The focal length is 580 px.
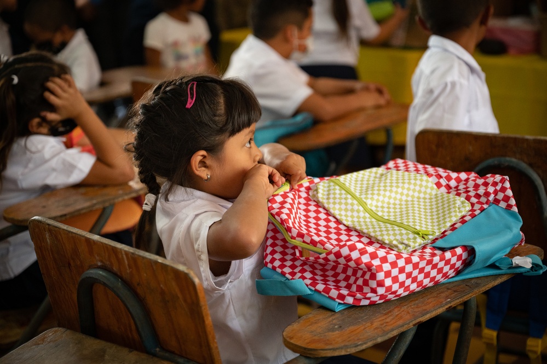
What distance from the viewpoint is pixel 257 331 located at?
1.23 m

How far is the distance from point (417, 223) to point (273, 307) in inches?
14.1

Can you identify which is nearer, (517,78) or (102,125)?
(102,125)

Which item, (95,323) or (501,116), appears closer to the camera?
(95,323)

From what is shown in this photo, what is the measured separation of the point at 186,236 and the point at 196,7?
134 inches

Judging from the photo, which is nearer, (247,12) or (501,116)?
(501,116)

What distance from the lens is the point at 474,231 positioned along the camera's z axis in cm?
115

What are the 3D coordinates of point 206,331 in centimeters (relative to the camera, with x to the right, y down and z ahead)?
(-11, 24, 93)

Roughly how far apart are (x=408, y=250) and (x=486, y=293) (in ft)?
1.98

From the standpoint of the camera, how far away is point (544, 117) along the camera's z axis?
3.35 m

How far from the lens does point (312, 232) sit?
1.15 meters

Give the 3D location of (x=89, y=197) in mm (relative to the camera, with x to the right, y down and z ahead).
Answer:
(-559, 48, 1753)

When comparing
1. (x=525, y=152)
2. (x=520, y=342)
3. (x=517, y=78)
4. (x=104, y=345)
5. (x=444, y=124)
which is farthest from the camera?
(x=517, y=78)

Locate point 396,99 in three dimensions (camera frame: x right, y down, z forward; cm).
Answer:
(85, -56, 396)

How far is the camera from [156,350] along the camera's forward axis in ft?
3.43

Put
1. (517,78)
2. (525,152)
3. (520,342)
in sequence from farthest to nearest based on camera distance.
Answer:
(517,78)
(520,342)
(525,152)

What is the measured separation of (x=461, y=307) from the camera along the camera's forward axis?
1906mm

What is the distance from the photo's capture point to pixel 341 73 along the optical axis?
3.50 m

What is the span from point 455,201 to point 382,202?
0.50 ft

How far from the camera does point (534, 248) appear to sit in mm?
1244

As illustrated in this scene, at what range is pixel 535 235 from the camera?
5.00 feet

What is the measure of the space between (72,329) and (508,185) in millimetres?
978

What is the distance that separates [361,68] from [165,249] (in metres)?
3.16
